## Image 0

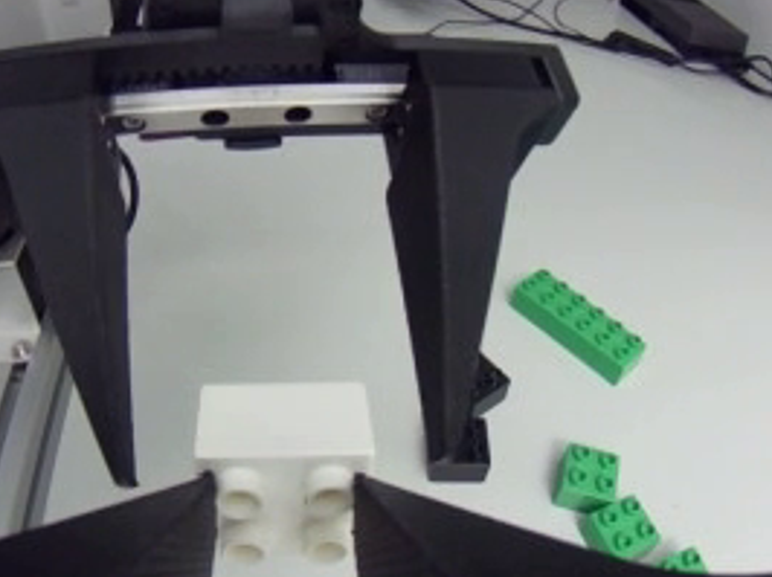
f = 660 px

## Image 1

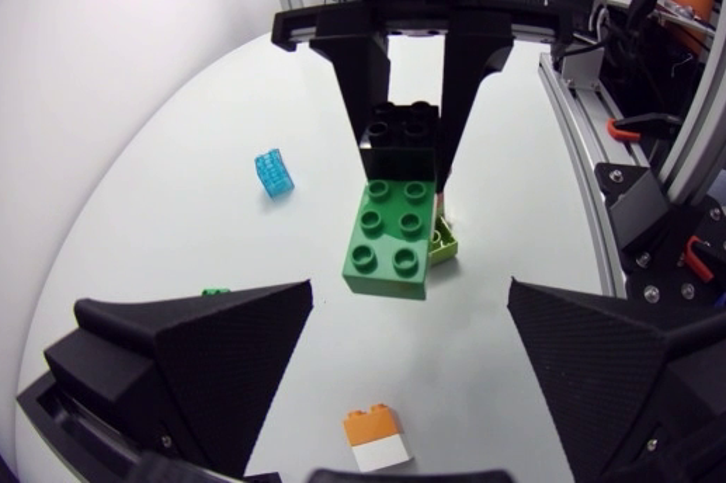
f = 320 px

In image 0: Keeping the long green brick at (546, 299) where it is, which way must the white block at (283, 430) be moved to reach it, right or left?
right
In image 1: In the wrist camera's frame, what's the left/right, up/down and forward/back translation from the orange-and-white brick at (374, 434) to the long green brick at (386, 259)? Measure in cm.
right 1.3 centimetres, up 12.0 centimetres, back 4.0 centimetres
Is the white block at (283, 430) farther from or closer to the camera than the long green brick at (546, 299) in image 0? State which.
closer
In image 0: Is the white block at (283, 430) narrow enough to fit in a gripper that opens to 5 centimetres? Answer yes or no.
yes
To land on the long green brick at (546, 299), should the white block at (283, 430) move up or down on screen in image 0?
up
